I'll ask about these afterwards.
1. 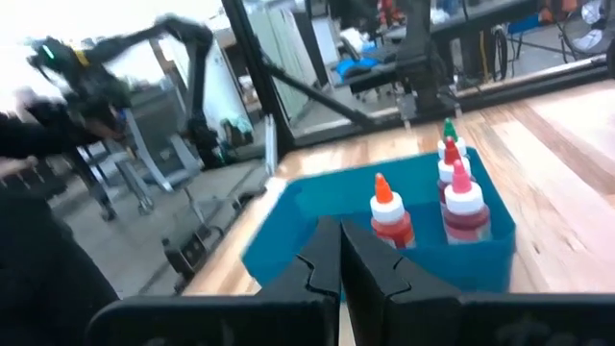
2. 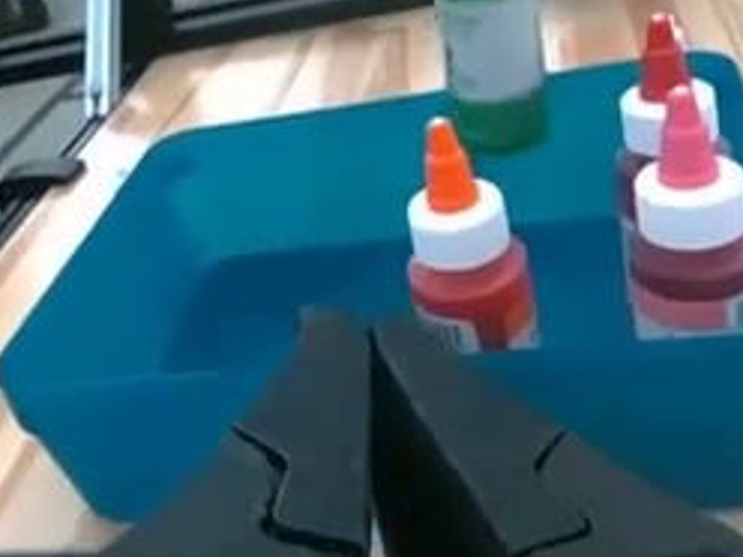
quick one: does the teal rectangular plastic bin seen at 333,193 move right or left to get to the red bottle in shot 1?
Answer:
right
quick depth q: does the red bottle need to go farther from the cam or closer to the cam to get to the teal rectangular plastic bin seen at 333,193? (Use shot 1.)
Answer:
farther
